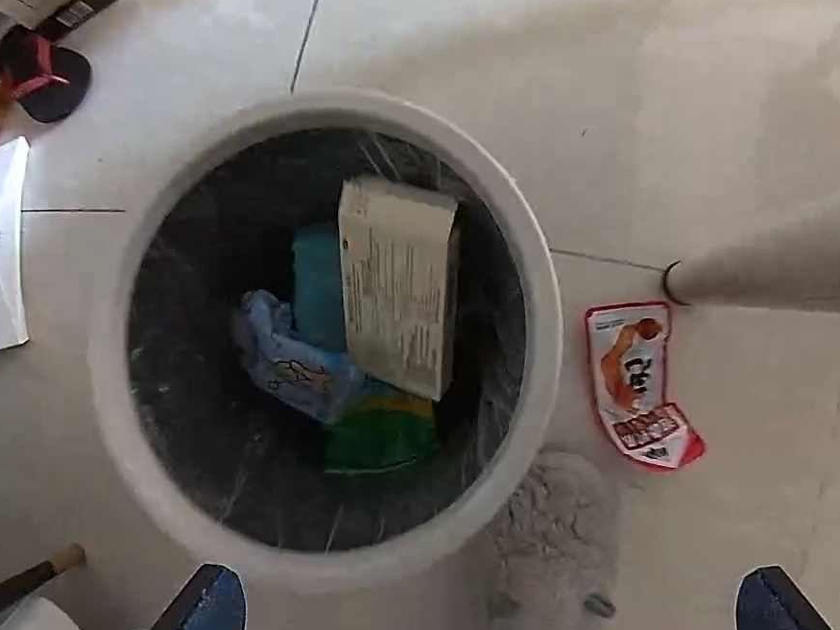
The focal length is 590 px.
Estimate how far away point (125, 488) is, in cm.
57.4
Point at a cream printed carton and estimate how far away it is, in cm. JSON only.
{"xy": [397, 286], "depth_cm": 35.7}
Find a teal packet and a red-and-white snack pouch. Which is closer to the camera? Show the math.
Teal packet: pixel (316, 286), depth: about 39.8 cm
Red-and-white snack pouch: pixel (638, 382), depth: about 53.2 cm
Depths: 39.8 < 53.2
Closer: teal packet
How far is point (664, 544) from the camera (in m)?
0.541
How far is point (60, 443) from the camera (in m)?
0.573
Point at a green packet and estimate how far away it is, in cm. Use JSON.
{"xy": [379, 435], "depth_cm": 42.7}
